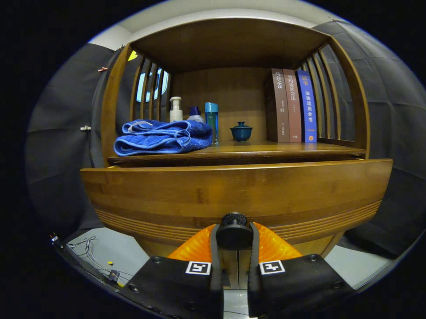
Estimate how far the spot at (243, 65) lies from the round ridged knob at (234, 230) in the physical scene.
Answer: I'd say 64 centimeters.
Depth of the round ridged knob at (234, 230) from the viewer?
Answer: It's roughly 11 centimeters from the lens.
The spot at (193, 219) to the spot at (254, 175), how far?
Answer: Around 10 centimeters, point to point.
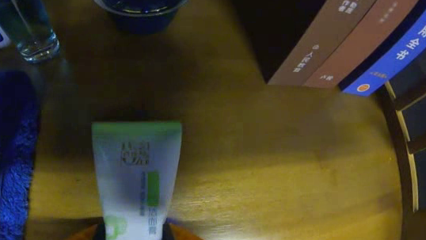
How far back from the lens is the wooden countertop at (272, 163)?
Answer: Its depth is about 19 centimeters.
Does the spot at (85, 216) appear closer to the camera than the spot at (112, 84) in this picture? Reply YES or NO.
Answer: YES
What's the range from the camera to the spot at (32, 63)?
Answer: Roughly 18 centimeters from the viewpoint.
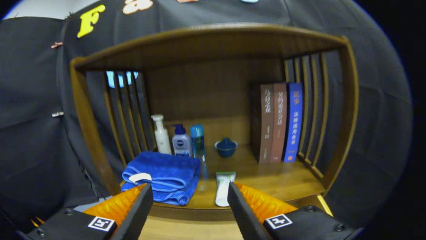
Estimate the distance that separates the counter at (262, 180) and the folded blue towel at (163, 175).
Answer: approx 26 centimeters
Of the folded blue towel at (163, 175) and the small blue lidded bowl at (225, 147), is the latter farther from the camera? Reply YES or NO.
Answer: YES
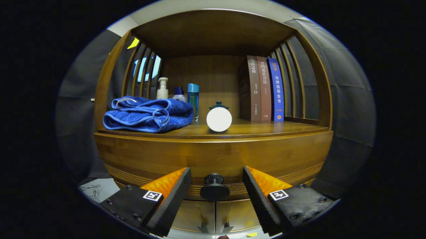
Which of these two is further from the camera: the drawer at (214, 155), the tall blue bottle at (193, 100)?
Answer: That's the tall blue bottle.
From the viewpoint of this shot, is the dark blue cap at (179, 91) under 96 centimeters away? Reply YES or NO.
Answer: YES
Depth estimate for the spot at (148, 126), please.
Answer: I'd estimate 16 centimeters.
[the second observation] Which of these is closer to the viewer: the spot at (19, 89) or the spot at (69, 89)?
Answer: The spot at (19, 89) is closer.
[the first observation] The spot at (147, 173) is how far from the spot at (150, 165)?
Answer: I'd say 9 centimeters.
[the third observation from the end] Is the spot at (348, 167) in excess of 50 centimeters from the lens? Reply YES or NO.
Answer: NO
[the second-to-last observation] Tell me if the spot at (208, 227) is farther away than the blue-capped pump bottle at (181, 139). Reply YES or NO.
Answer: NO
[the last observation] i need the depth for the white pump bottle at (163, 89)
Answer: Its depth is about 37 centimeters.
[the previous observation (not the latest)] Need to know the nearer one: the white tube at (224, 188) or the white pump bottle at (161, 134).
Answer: The white tube is closer to the camera.
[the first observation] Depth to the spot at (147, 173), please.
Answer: Roughly 16 centimeters.
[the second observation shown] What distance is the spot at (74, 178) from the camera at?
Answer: 15 centimeters.
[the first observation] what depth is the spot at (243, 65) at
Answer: Close to 48 centimeters.
